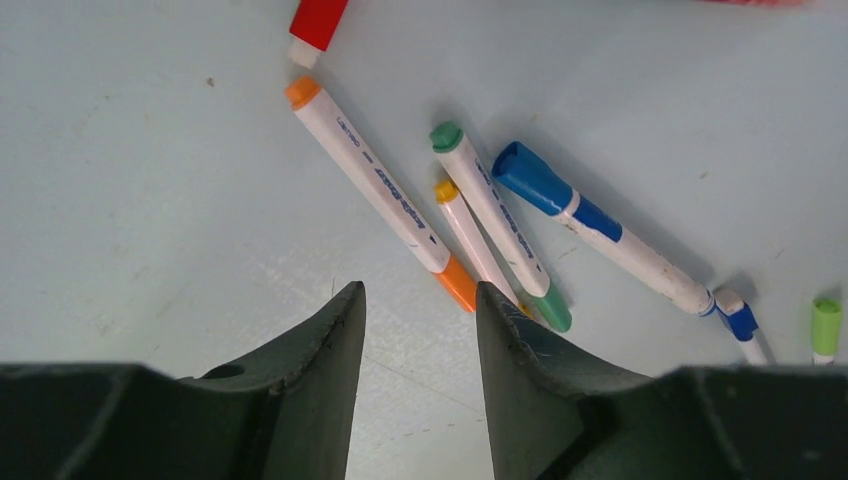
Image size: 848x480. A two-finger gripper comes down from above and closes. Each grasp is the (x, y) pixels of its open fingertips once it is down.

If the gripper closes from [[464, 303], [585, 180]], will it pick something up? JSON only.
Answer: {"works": false, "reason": "slips"}

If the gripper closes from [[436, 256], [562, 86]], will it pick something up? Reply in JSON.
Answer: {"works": false, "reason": "slips"}

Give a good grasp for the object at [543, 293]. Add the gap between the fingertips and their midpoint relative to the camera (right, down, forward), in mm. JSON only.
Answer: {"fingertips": [[505, 312], [627, 193]], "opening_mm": 79, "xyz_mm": [62, 8, 198]}

